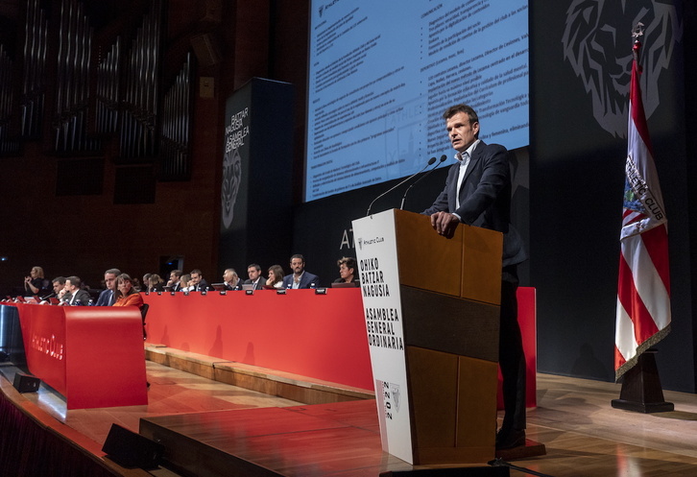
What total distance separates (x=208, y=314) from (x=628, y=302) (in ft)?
12.9

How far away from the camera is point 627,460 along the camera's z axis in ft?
6.47

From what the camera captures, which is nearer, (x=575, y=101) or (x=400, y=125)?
(x=575, y=101)

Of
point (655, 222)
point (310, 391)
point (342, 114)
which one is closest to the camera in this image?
point (655, 222)

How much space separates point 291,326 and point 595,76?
9.25 feet

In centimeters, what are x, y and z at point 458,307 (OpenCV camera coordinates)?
(33, 21, 188)

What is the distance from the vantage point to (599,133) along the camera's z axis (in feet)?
14.4

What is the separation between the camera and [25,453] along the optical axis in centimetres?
332

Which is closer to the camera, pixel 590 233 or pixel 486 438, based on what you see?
pixel 486 438

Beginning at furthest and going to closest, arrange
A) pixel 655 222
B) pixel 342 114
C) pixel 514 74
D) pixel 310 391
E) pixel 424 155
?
1. pixel 342 114
2. pixel 424 155
3. pixel 514 74
4. pixel 310 391
5. pixel 655 222

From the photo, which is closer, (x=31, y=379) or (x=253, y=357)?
(x=31, y=379)

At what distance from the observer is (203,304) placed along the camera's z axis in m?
6.18

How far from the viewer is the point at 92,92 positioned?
12.3 metres

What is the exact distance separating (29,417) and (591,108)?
4.07 meters

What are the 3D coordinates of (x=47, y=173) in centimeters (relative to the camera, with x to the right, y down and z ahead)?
(-588, -128, 1231)

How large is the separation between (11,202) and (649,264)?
12.1 metres

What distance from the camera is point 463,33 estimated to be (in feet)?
18.6

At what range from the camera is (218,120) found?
11.7 m

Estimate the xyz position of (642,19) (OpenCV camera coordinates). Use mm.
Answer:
(1927, -1434, 4125)

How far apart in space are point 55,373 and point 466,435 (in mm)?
3311

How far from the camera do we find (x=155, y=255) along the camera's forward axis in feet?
38.8

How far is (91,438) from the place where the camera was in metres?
2.96

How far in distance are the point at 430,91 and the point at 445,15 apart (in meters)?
0.70
